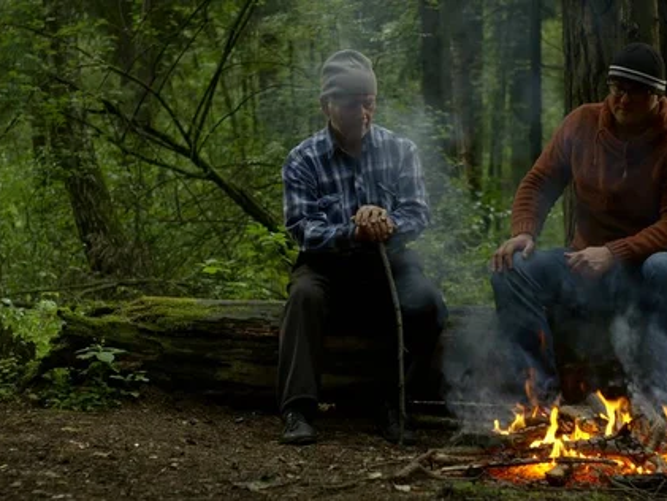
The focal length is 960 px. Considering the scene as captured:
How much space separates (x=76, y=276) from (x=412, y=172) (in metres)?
5.89

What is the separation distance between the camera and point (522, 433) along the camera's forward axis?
439 centimetres

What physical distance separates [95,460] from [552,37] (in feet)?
68.8

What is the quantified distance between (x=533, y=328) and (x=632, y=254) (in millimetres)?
655

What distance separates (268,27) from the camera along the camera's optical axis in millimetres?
11190

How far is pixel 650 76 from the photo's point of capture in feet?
15.3

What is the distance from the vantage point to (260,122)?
1134 cm

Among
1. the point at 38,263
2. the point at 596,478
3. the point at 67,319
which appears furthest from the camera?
the point at 38,263

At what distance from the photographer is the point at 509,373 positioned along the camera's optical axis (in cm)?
518

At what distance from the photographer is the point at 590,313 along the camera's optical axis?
5.01 metres

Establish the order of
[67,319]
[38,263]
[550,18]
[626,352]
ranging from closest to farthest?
[626,352]
[67,319]
[38,263]
[550,18]

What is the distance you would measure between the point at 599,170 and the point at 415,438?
1695 millimetres

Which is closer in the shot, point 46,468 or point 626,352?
point 46,468

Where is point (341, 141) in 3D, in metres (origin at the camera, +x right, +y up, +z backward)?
(0.04, 0.61, -5.38)

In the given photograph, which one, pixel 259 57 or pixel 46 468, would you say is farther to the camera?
pixel 259 57

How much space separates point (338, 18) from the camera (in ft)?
39.1

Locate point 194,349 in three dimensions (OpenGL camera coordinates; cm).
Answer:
(-80, -57, -559)

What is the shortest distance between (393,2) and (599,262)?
10765 mm

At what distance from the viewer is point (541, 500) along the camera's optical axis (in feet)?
11.8

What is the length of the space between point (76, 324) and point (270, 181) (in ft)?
15.9

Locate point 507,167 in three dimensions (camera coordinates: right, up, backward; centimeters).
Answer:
(519, 248, -2854)

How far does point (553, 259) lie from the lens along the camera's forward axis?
198 inches

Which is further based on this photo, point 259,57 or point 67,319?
point 259,57
